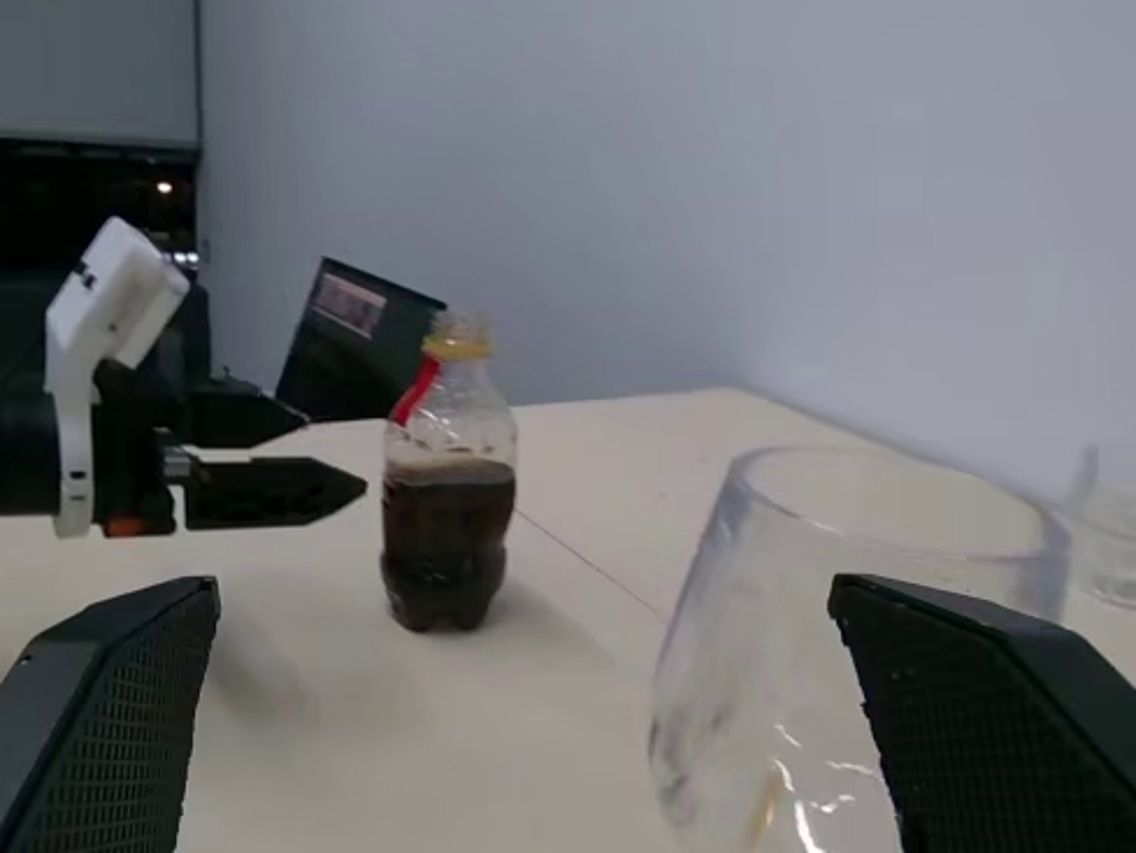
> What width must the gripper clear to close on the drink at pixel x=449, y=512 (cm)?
Approximately 5.5 cm
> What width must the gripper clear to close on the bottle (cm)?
Approximately 6.0 cm
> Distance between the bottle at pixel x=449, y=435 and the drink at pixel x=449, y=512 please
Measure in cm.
Approximately 3.4 cm
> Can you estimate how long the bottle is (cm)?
Approximately 14.7 cm
